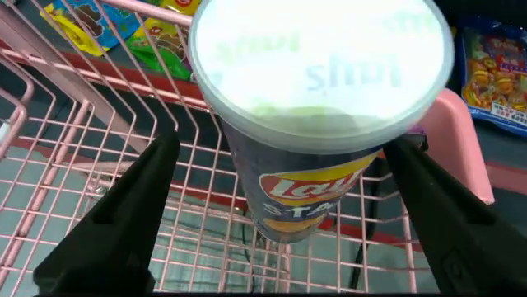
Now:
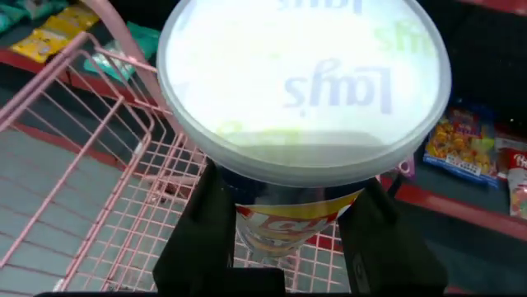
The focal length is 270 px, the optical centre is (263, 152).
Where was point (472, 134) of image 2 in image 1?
[520, 71]
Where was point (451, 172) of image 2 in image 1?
[501, 126]
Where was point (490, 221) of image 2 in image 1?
out of view
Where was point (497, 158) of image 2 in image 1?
out of view
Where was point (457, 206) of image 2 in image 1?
[507, 174]
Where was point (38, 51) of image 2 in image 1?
out of view
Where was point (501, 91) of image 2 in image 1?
out of view
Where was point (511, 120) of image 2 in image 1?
out of view
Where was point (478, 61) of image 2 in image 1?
out of view
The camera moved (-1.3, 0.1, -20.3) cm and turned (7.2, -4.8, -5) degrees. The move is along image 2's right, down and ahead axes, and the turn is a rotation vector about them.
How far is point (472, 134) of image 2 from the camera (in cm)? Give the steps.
Match in image 1: (520, 71)
Lens distortion: small
Without the rotation = (520, 71) rotated by (-7.2, 4.8, 5) degrees = (565, 126)
Disparity in x = 565 - 472 = 93 px
Pixels from centre = 565 - 263 = 302 px
Depth = (focal length * move right - pixels from centre * move ahead) / disparity = (270 * (-1.3) - 302 * (-20.3)) / 93 = (-351 - (-6130.6)) / 93 = 5779.6 / 93 = 62.1 cm
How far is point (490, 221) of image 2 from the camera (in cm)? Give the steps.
Match in image 1: out of view, so can't triangulate
Estimated depth ~ 57.5 cm
